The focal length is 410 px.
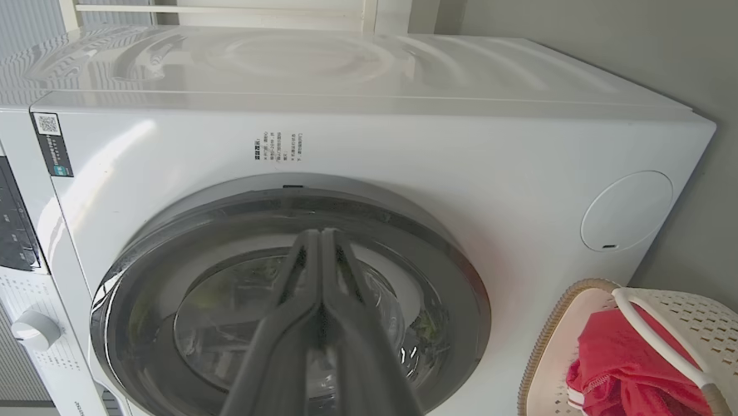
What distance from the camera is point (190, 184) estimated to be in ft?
1.173

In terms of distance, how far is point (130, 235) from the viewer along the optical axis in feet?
1.246

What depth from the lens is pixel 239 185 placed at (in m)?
0.355

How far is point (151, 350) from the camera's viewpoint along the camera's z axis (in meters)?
0.440

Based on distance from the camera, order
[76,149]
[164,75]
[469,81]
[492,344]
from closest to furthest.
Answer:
[76,149], [164,75], [469,81], [492,344]

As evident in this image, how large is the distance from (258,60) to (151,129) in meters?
0.174

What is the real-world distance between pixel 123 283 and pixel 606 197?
19.32 inches

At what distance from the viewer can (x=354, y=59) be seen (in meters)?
0.476

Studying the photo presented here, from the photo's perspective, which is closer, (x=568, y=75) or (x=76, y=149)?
(x=76, y=149)

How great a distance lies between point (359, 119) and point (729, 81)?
14.56 inches

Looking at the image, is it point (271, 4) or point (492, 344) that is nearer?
point (492, 344)

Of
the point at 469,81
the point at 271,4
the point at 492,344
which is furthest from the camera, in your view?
the point at 271,4

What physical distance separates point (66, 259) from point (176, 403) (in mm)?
227

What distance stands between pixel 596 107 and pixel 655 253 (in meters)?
0.207

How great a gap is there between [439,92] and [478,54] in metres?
0.186

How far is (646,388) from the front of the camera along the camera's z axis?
1.256 feet

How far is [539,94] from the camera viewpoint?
0.428 metres

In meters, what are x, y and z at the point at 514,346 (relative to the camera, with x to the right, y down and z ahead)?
(0.187, 0.181, 0.574)

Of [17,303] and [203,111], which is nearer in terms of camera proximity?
[203,111]

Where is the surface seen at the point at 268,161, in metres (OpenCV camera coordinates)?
(-0.091, -0.040, 0.357)

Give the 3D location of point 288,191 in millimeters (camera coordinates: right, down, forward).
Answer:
(-69, -13, 344)

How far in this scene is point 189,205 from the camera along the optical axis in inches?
13.86

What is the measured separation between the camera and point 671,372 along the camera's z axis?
1.217 feet
